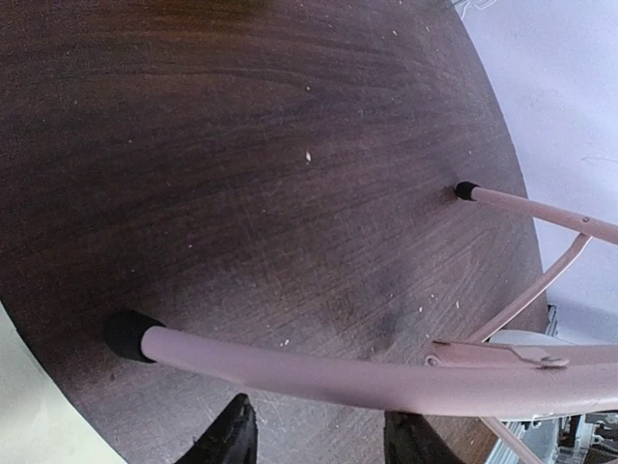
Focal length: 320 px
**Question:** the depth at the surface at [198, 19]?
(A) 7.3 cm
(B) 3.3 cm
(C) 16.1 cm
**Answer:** (C) 16.1 cm

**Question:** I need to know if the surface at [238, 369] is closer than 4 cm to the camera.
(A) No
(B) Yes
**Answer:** (A) No

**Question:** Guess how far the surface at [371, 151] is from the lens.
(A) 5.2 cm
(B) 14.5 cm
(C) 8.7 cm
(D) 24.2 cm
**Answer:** (D) 24.2 cm

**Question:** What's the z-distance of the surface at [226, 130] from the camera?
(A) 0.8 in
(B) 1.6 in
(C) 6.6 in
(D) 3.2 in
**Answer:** (C) 6.6 in

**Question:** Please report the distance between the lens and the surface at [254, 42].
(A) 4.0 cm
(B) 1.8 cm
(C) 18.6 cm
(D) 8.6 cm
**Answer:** (C) 18.6 cm

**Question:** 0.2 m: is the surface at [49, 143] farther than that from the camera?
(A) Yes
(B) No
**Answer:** (B) No

